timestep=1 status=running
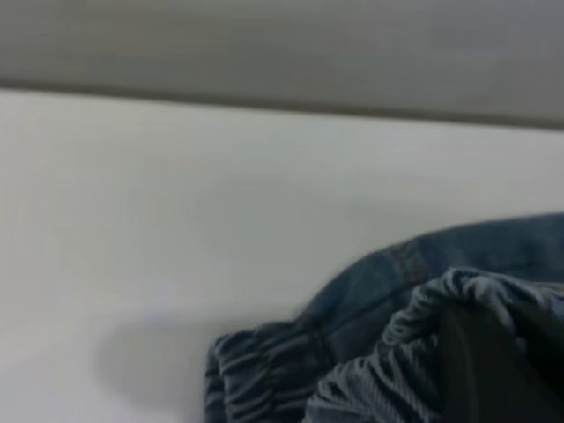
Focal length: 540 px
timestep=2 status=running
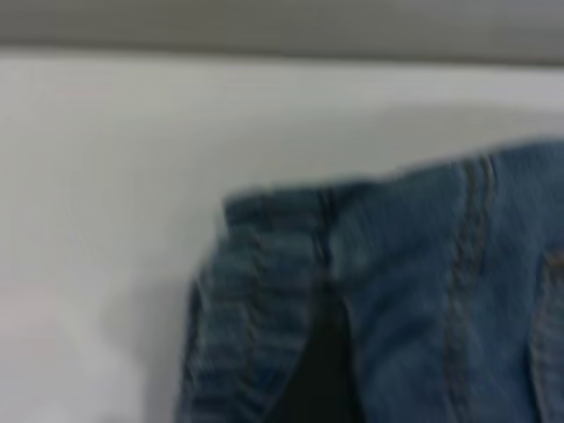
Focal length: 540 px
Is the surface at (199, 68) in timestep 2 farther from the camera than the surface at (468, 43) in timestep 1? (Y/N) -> N
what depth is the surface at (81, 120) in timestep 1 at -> 256 mm
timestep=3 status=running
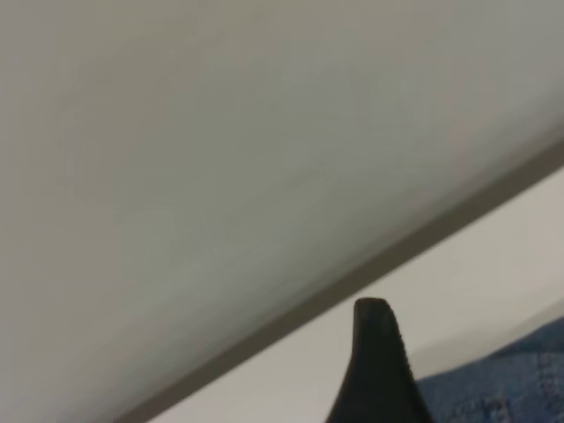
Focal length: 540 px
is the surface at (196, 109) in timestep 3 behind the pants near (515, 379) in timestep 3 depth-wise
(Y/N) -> N
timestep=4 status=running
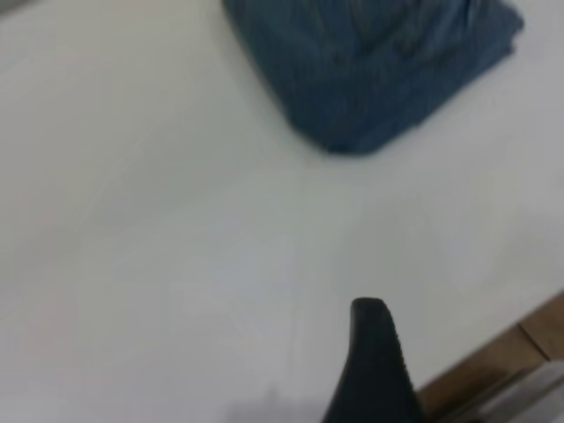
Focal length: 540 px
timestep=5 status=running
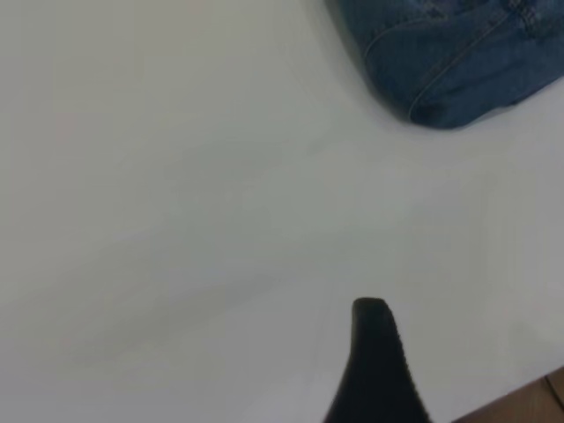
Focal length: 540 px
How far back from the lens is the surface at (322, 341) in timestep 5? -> 428 mm
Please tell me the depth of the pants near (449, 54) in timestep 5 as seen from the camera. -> 502 mm
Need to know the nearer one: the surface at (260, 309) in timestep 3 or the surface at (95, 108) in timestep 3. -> The surface at (95, 108) in timestep 3
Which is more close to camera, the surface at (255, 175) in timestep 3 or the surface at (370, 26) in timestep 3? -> The surface at (370, 26) in timestep 3
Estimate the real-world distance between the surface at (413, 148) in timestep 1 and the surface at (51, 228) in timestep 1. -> 179 mm
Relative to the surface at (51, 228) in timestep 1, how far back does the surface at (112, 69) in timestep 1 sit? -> 69 mm
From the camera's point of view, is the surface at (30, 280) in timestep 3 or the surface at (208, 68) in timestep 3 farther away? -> The surface at (30, 280) in timestep 3
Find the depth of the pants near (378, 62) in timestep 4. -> 548 mm
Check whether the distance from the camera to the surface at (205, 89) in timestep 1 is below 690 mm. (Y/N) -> Y
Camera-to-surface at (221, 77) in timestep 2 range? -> 258 mm
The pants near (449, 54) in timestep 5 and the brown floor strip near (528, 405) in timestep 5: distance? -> 313 mm
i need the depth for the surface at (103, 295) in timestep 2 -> 218 mm
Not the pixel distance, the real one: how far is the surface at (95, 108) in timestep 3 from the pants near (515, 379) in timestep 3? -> 440 mm
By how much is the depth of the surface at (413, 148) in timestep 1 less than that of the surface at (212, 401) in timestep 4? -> 211 mm
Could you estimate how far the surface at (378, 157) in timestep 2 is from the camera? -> 258 mm
